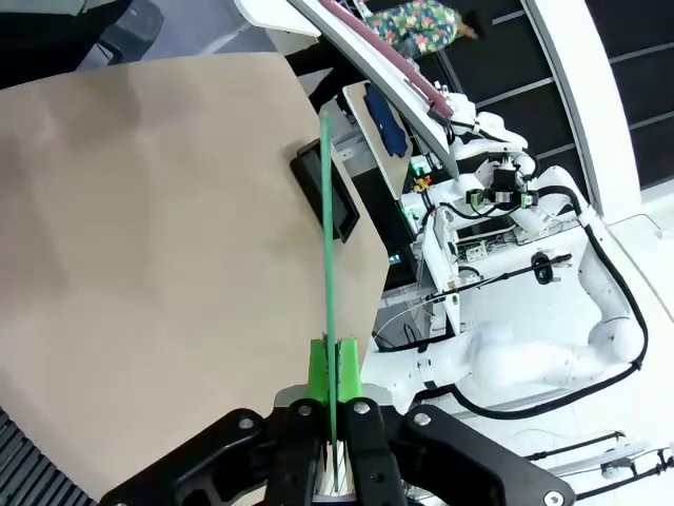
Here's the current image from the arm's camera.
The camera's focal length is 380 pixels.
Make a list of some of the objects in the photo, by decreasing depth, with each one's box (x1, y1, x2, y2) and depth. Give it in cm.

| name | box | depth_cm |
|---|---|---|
| dark blue cloth | [364, 85, 408, 157] | 211.3 |
| black tray | [291, 139, 360, 242] | 66.5 |

